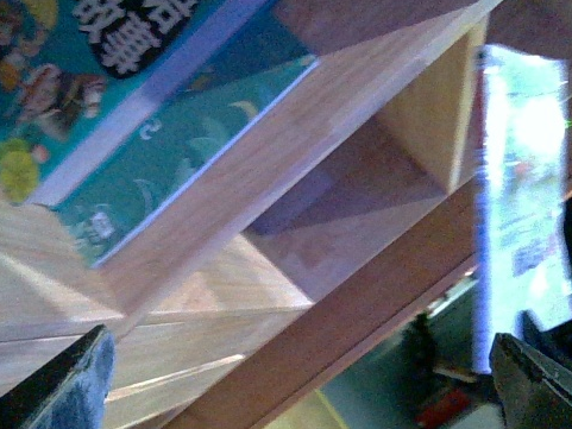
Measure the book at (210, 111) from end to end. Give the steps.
Actual size ≈ 22.0 cm
Opposite edges: (76, 240), (292, 34)
Size in the image = √((292 − 76)² + (240 − 34)²) = 298 px
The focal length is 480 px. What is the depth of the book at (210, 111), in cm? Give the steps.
Distance from the camera = focal length × actual size ÷ size in the image = 480 × 22.0 ÷ 298 = 35.4 cm
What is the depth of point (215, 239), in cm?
34.3
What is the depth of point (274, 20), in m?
0.336
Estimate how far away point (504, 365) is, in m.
0.098
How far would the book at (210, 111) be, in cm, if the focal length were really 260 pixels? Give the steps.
Distance from the camera = focal length × actual size ÷ size in the image = 260 × 22.0 ÷ 298 = 19.2 cm
